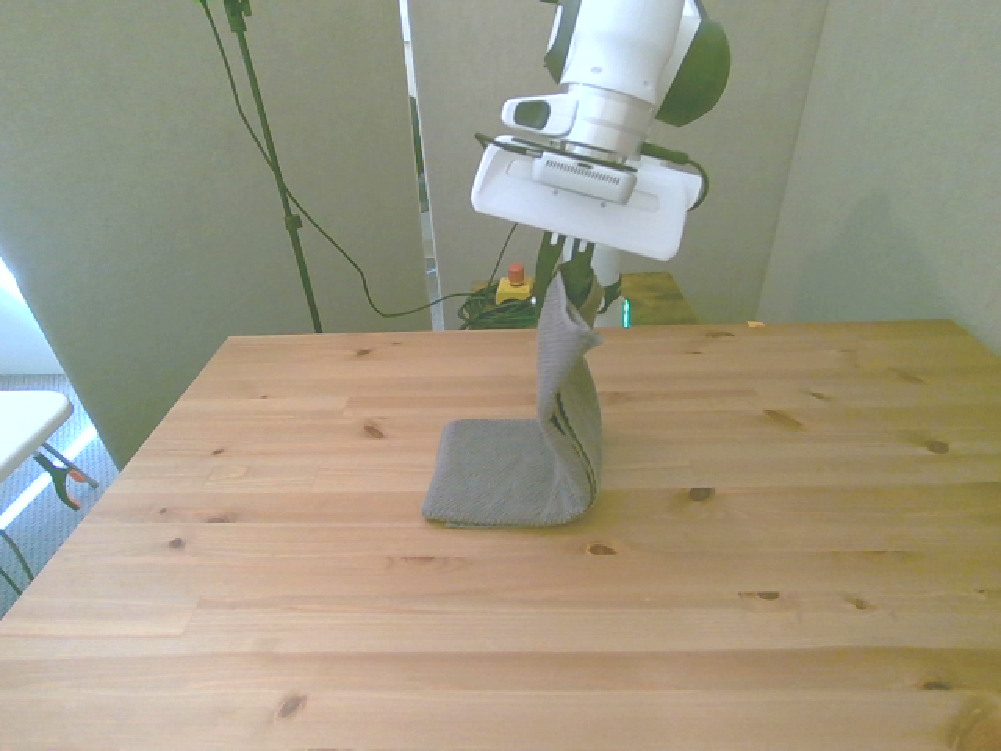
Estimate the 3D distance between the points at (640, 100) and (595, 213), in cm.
10.0
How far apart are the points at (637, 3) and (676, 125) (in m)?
0.170
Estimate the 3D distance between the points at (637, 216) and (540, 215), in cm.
8.9
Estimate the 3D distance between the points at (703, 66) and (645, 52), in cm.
11.0
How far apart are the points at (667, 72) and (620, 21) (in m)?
0.111
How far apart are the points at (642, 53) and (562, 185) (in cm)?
12.3
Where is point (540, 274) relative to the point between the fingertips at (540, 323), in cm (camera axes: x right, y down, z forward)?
-0.2, -4.5, -2.6
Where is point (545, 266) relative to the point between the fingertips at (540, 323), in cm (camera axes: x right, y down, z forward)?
0.3, -5.2, -2.9
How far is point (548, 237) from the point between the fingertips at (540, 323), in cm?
8.8
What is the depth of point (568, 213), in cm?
56.2
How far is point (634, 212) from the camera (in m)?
0.552
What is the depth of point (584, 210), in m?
0.559
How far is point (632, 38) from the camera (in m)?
0.491
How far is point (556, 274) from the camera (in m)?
0.588
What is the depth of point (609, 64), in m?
0.501
